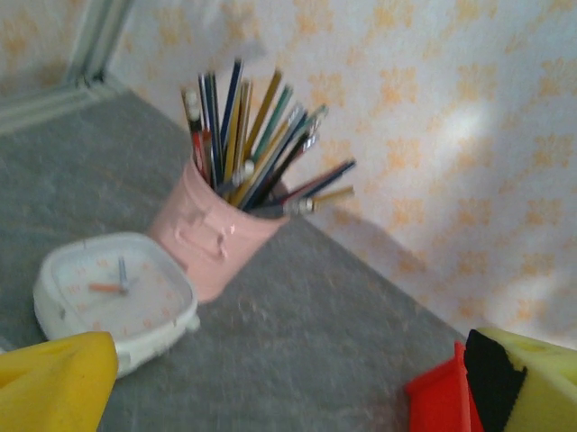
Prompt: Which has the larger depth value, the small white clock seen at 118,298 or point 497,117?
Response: Point 497,117.

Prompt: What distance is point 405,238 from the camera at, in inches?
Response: 22.3 inches.

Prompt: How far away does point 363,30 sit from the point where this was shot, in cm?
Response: 43.5 centimetres.

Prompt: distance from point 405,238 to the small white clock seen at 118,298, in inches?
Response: 17.7 inches.

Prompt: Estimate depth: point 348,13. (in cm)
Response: 42.9 centimetres.

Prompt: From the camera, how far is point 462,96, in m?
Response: 0.453 metres.

